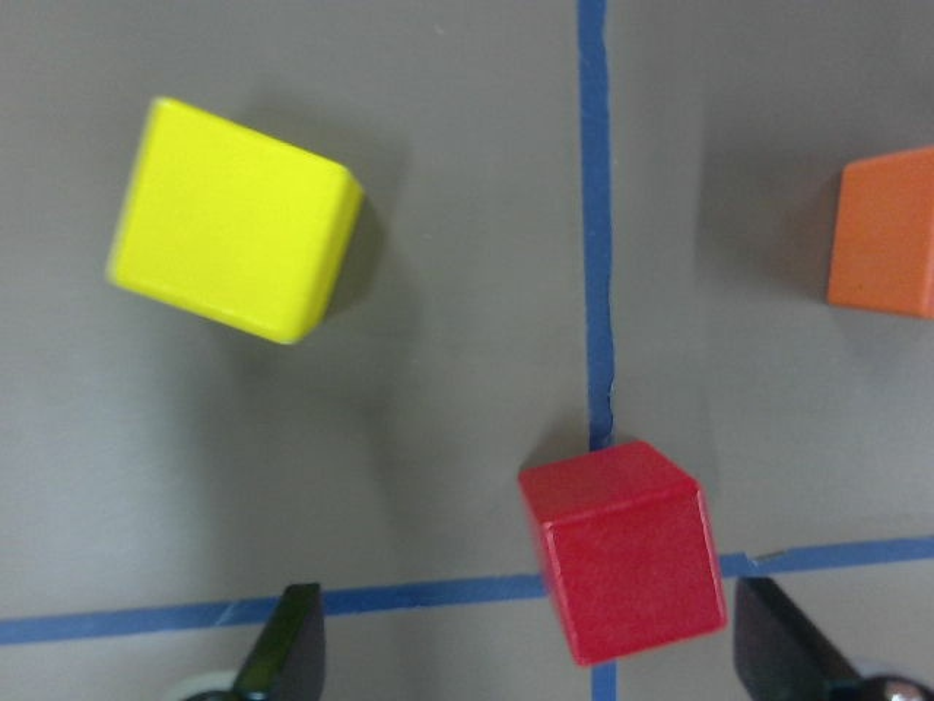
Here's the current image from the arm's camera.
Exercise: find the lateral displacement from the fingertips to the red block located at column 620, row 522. 3.1 centimetres to the right
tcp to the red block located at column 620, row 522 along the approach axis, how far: 3.6 centimetres
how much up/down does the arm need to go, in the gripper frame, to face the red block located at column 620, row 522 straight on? 0.5 centimetres up
